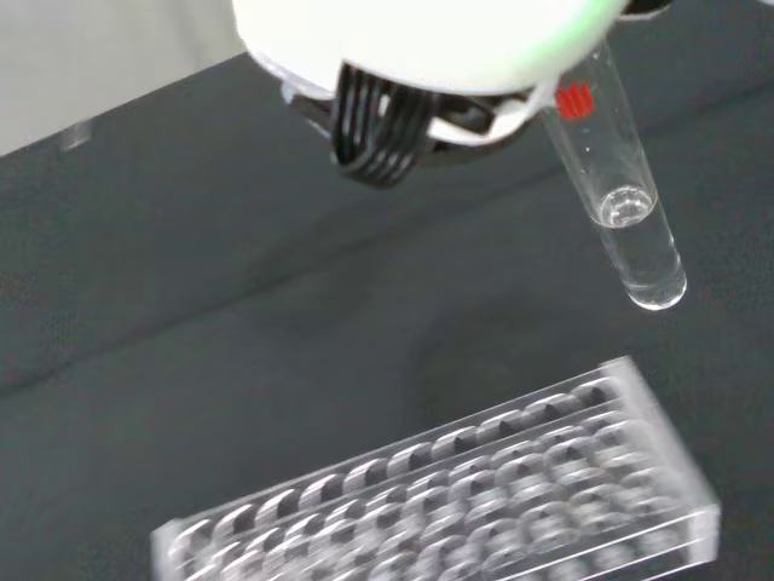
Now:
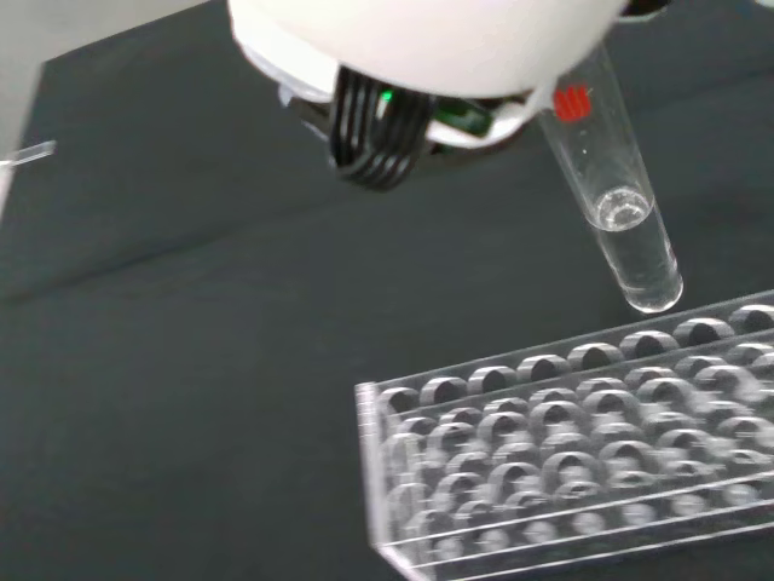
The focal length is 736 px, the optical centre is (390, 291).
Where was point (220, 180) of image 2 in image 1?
[53, 316]
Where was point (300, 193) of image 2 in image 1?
[129, 322]
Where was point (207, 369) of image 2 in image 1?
[35, 516]
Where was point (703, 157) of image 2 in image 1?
[486, 263]
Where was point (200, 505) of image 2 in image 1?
out of view
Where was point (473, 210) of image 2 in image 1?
[290, 327]
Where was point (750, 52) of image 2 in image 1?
[524, 161]
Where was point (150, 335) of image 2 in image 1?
out of view
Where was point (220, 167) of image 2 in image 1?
[53, 302]
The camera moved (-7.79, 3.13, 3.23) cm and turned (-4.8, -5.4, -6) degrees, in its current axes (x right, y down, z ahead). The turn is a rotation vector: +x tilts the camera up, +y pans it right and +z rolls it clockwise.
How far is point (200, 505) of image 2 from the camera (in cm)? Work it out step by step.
Same point in image 1: out of view, so can't triangulate
Depth by eye ≈ 43.8 cm
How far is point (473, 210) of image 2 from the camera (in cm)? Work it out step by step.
Same point in image 1: (290, 327)
Lens distortion: small
Without the rotation = (290, 327) rotated by (4.8, 5.4, 6) degrees = (360, 258)
Shift in x = 360 - 473 = -113 px
Pixels from centre = 360 - 390 = -30 px
Depth = (focal length × move right - pixels from centre × move ahead) / shift = (736 × (-7.79) - (-30) × 3.23) / (-113) = (-5733.44 - (-96.9)) / (-113) = -5636.54 / (-113) = 49.9 cm
